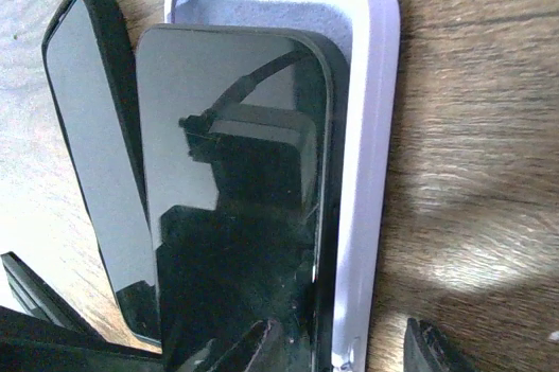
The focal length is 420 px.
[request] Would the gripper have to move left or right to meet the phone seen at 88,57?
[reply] left
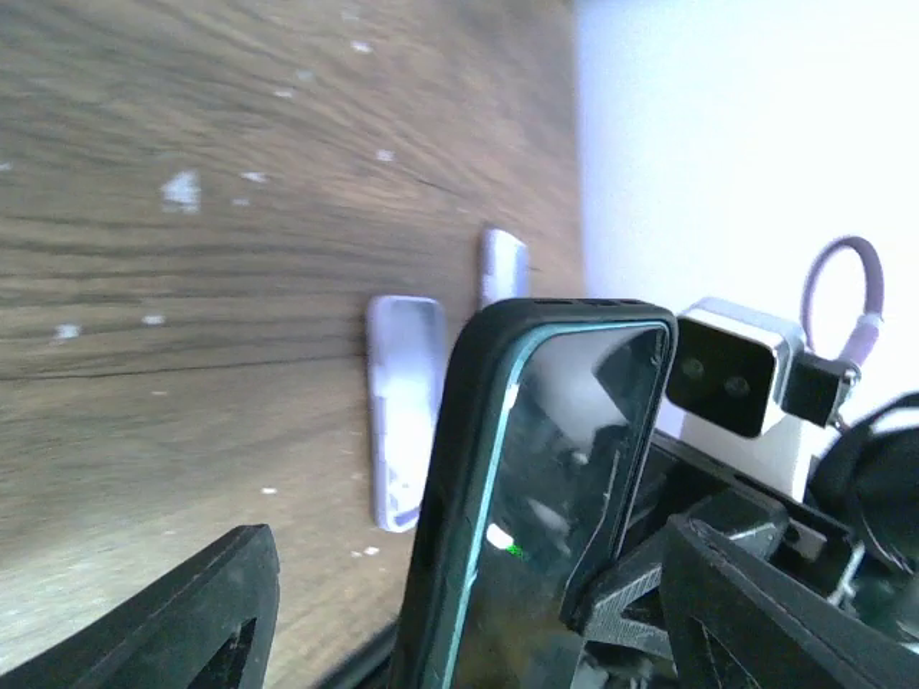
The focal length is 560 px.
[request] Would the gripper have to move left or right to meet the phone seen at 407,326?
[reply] left
